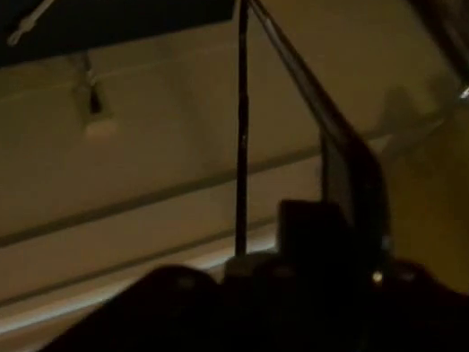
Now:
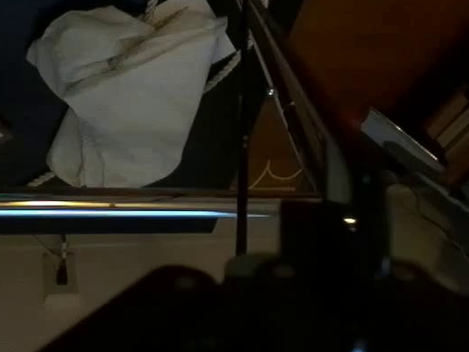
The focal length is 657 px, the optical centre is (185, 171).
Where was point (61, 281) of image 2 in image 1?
[95, 110]
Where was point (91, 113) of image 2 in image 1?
out of view
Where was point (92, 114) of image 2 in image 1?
out of view
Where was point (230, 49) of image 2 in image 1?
out of view
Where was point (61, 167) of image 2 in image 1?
out of view
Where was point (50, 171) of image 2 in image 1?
out of view
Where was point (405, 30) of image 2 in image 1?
out of view
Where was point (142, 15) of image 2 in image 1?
out of view
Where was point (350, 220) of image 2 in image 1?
on the gripper
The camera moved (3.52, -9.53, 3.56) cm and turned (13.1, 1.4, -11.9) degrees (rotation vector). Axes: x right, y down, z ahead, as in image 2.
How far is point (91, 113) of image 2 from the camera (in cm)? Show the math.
In image 1: out of view, so can't triangulate
Depth by eye ≈ 88.4 cm
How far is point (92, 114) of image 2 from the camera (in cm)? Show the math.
In image 1: out of view, so can't triangulate
Depth by eye ≈ 88.6 cm
